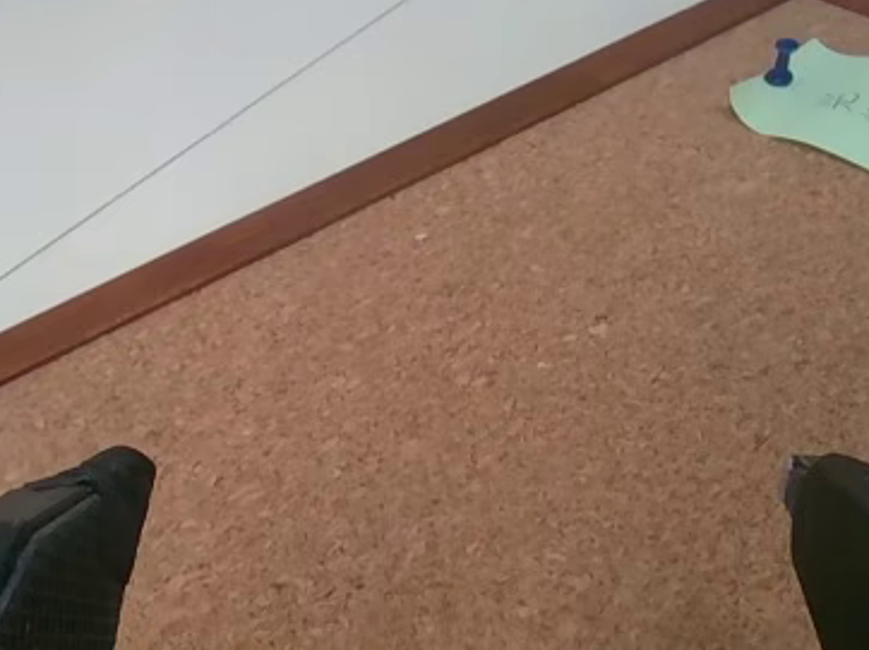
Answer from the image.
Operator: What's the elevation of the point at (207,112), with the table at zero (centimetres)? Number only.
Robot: 0.0
